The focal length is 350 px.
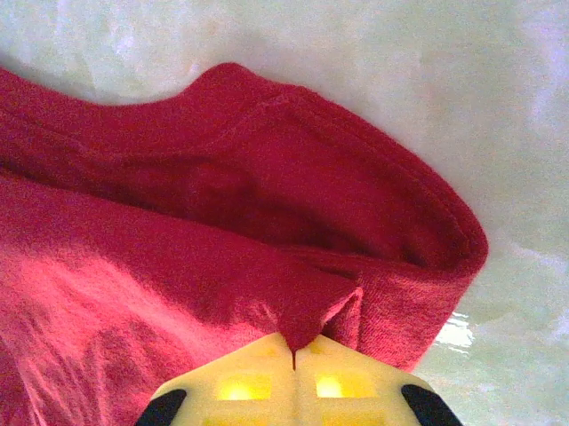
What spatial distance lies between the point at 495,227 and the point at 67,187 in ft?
0.567

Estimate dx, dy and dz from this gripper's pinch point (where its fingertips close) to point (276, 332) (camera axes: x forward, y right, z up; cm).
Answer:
(0.1, -0.5, 0.4)

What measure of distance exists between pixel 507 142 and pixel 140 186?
12.8cm

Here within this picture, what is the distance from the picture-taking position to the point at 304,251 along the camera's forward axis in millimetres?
109

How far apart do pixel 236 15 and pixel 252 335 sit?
100 mm

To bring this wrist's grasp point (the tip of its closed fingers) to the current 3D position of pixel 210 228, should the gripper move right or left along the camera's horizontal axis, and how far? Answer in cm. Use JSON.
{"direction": "left", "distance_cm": 2.8}

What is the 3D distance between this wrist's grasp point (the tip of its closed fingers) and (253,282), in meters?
0.022

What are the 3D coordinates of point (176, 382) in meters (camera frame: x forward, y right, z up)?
(0.066, -0.021, -0.033)

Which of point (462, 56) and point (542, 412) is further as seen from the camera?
point (542, 412)

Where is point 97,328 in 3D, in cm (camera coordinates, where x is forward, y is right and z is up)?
(15.6, -8.6, -5.2)

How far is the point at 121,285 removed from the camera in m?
0.127

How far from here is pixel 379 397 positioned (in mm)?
61

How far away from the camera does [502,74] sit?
87mm

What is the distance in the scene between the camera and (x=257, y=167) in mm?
117

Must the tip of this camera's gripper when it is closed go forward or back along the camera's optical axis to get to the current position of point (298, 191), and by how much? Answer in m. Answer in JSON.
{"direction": "forward", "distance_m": 0.019}

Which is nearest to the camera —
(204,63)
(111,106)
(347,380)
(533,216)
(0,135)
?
(347,380)

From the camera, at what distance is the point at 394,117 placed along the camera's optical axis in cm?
10.1

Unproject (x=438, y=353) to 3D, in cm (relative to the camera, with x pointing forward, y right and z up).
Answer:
(11.9, 5.3, -4.9)

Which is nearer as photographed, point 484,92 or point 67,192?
point 484,92

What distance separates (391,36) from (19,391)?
27.6 cm

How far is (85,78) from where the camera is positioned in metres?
0.145

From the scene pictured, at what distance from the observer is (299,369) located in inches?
2.76

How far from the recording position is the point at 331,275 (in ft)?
0.328

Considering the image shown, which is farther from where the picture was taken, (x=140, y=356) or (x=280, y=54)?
(x=140, y=356)

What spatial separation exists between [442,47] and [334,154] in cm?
4.1

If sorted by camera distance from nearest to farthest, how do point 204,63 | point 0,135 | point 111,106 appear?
point 204,63
point 111,106
point 0,135

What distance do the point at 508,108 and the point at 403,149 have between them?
0.028 m
